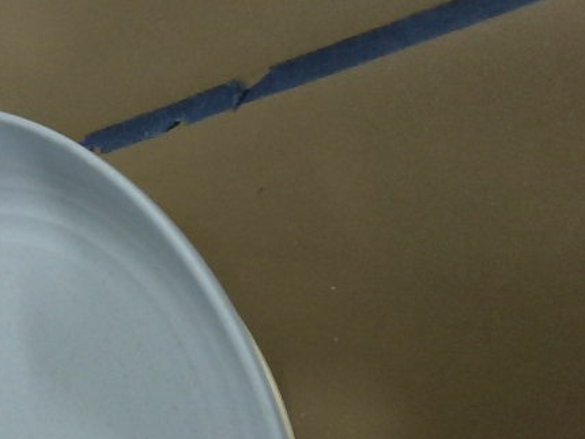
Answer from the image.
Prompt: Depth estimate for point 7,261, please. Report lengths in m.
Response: About 0.214 meters from the camera.

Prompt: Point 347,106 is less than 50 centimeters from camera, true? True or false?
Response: true

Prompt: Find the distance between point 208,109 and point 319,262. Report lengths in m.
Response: Estimated: 0.070 meters.

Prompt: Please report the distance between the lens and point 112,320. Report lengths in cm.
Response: Around 21.2 centimeters.

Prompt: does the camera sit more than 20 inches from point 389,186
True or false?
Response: false

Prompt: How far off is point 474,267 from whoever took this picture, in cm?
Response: Maybe 21.0 centimeters.

